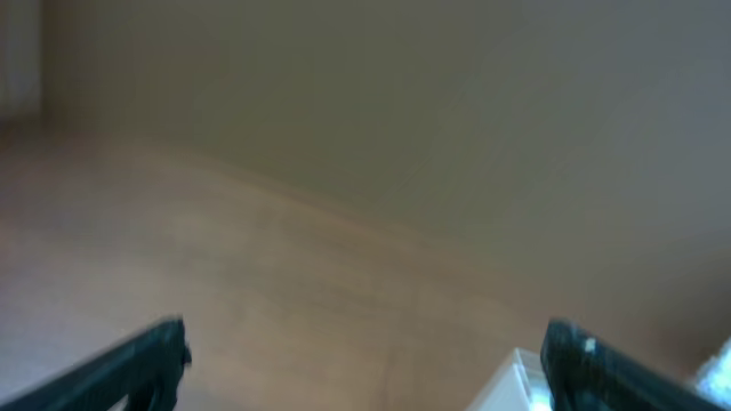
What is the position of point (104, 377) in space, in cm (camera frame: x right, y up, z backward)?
(-4.7, -3.1, -6.6)

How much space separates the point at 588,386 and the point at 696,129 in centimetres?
66.8

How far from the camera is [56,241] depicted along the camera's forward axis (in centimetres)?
36.8

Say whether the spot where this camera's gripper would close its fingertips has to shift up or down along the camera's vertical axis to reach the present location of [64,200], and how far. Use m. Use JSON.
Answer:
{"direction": "up", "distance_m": 0.041}

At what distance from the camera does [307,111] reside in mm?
581

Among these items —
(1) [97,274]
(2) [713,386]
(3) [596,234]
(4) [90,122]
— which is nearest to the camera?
(2) [713,386]

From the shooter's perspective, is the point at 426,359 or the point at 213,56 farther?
the point at 213,56

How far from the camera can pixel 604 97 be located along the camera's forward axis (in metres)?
0.537

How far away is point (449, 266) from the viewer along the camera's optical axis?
59.8 centimetres

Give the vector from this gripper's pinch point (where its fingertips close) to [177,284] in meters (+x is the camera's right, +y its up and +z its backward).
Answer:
(-0.191, -0.046, -0.280)

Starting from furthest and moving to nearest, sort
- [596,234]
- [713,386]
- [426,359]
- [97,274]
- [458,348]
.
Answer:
[596,234]
[458,348]
[426,359]
[97,274]
[713,386]

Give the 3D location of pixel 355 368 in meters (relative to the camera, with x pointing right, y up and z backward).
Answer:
(-0.010, -0.160, -0.366)

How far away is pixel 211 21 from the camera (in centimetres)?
53.1

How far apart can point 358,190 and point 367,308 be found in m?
0.244

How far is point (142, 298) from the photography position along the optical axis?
0.347 m

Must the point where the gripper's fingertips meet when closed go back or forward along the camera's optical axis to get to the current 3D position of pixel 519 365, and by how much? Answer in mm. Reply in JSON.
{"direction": "forward", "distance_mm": 206}

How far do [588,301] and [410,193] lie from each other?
0.382 metres

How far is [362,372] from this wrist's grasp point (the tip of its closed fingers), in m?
0.298

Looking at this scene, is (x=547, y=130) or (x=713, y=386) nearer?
(x=713, y=386)

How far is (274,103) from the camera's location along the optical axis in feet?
1.898

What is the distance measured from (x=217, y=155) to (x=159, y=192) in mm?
150

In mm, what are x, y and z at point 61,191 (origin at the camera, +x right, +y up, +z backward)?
(-358, 18, -431)

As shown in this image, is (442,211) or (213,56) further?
(442,211)

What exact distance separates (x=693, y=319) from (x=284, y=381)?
806mm

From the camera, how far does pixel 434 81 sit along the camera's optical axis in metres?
0.545

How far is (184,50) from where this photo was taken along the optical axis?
0.553 meters

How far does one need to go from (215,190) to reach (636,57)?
629mm
